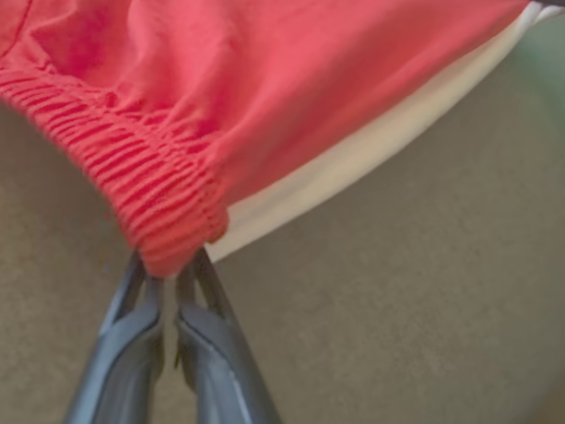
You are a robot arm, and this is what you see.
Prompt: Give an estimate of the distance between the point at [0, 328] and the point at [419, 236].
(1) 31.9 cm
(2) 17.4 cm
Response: (2) 17.4 cm

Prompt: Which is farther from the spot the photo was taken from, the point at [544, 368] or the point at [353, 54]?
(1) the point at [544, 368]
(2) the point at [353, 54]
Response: (1) the point at [544, 368]

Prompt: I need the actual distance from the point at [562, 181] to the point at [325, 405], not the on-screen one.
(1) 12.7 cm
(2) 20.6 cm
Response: (2) 20.6 cm

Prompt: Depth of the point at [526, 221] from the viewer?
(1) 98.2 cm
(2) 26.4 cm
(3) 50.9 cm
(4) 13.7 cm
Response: (2) 26.4 cm

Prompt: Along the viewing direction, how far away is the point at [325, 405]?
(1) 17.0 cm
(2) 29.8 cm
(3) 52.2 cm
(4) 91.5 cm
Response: (1) 17.0 cm

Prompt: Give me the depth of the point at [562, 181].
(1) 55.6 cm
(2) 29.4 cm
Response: (2) 29.4 cm

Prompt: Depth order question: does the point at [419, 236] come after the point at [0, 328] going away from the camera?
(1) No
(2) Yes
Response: (2) Yes

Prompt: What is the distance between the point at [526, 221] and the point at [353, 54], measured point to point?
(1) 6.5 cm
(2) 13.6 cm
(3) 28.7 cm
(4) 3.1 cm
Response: (2) 13.6 cm

